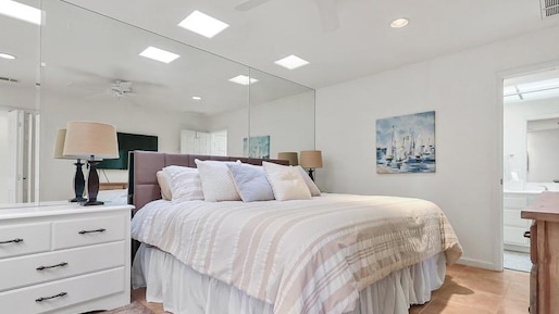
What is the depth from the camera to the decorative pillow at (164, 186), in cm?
273.8
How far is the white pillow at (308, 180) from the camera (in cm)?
311.3
